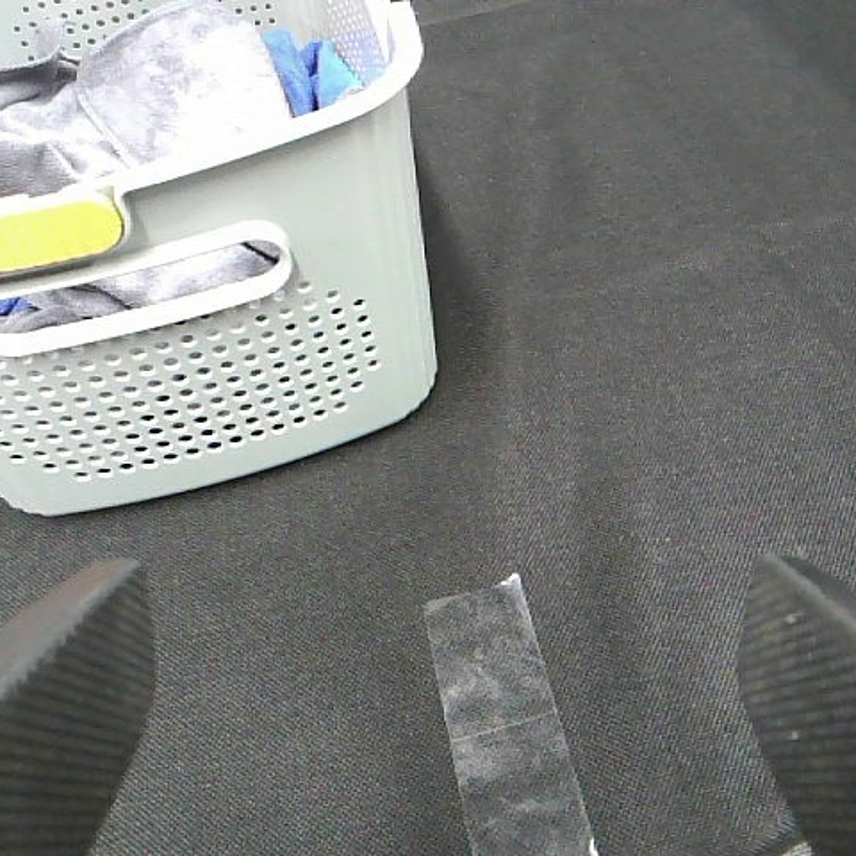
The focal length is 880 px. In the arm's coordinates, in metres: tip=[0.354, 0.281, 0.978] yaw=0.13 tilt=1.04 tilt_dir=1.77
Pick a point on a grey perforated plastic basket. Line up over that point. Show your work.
Grey perforated plastic basket: at (238, 373)
Spot straight below the gripper: below the picture
Gap right in the picture ≈ -0.107 m
Gap up in the picture ≈ 0.194 m
Picture right, in the arm's axes = (cos(yaw), sin(yaw)) = (cos(0.13), sin(0.13)) = (0.992, 0.130)
Picture up, in the arm's axes = (-sin(yaw), cos(yaw)) = (-0.130, 0.992)
Move = gap right · picture right + gap up · picture up = -0.107 · (0.992, 0.130) + 0.194 · (-0.130, 0.992) = (-0.131, 0.179) m
Target = tip + move = (0.354, 0.281) + (-0.131, 0.179) = (0.223, 0.460) m
Distance to move = √((-0.131)² + 0.179²) = 0.222 m
Lined up before the move (within 0.02 m)? 0.222 ≥ 0.02, so no
